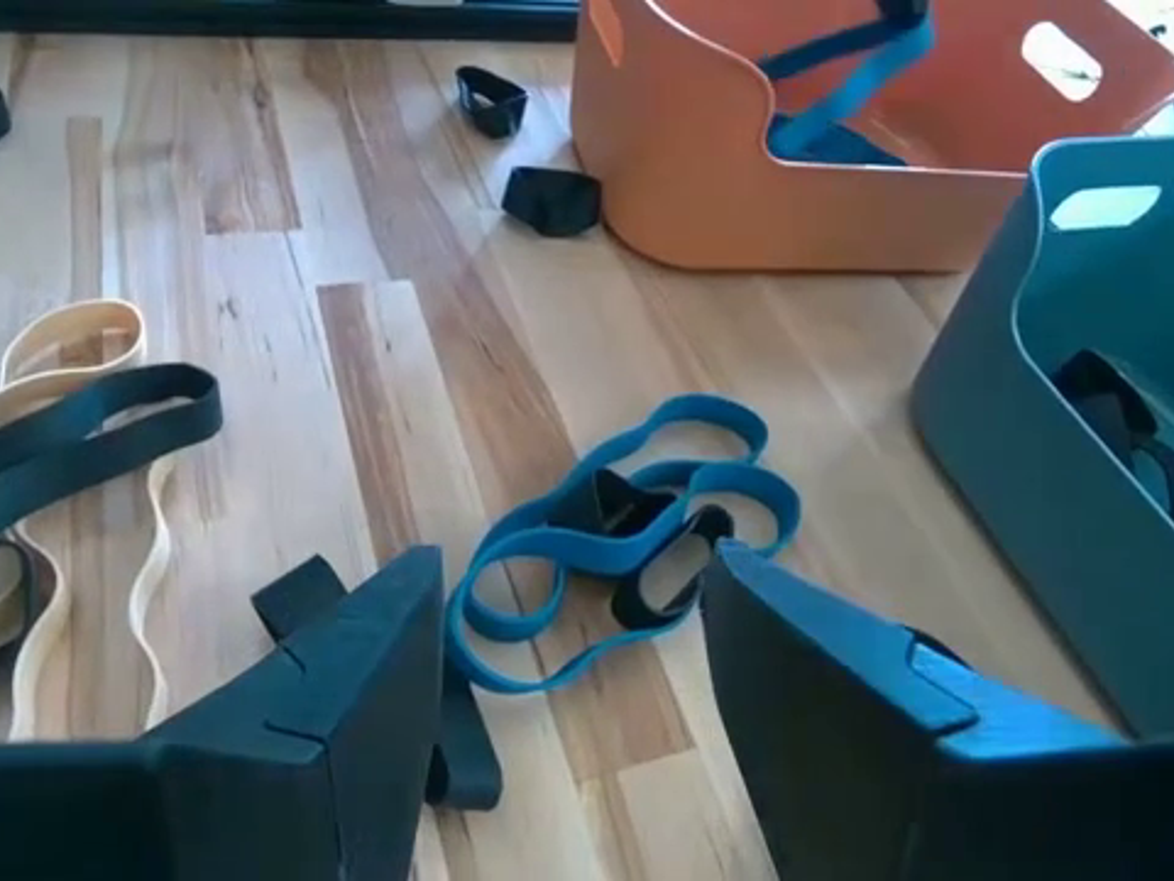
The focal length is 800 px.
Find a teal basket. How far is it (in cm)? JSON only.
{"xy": [1126, 270], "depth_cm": 36.9}
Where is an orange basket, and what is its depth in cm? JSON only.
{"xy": [715, 206], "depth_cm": 36.2}
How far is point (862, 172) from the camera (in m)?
0.35
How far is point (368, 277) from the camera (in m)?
0.36
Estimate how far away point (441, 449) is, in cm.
31.3
